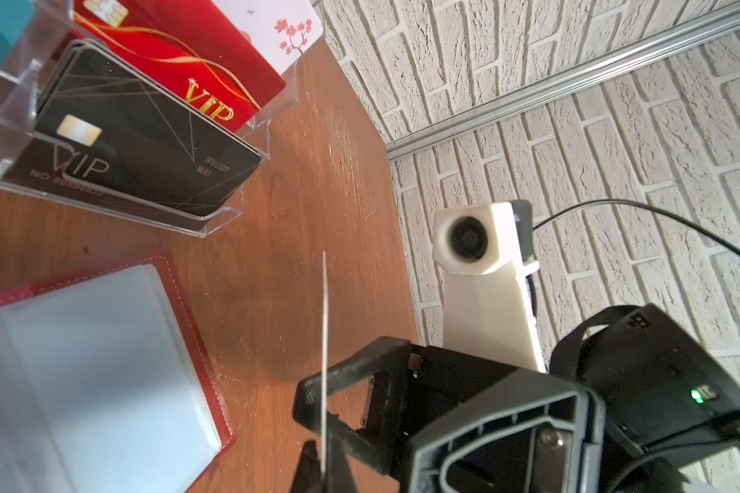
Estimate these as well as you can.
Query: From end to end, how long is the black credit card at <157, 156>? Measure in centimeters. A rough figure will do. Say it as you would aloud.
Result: nine centimetres
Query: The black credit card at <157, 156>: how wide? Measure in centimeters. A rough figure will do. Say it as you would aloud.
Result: five centimetres
